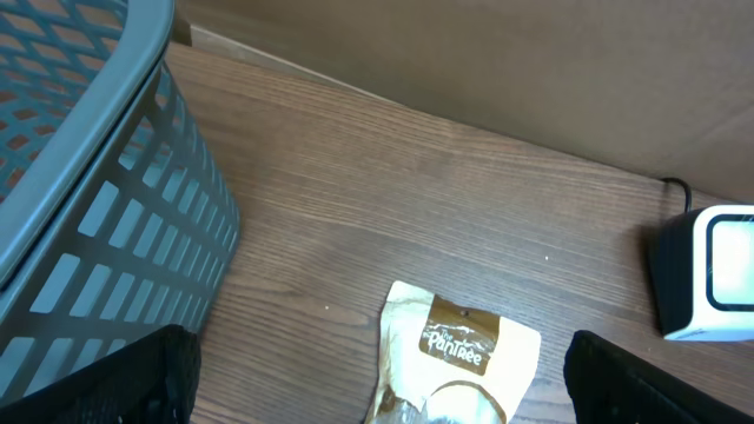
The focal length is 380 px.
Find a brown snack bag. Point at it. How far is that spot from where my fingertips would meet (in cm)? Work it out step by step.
Where the fingertips would meet: at (374, 348), depth ≈ 9.5 cm
Brown snack bag: at (460, 353), depth ≈ 35.6 cm
Ahead = object depth − fingertip depth = 35.6 − 9.5 = 26.1 cm
Right of the fingertips ≈ 7.7 cm
Down from the fingertips ≈ 9.8 cm
Straight-line distance = √(ahead² + right² + down²) = √(26.1² + 7.7² + 9.8²) = 28.9 cm
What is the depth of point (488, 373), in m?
0.354
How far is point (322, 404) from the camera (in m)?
0.361
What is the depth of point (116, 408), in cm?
7.0
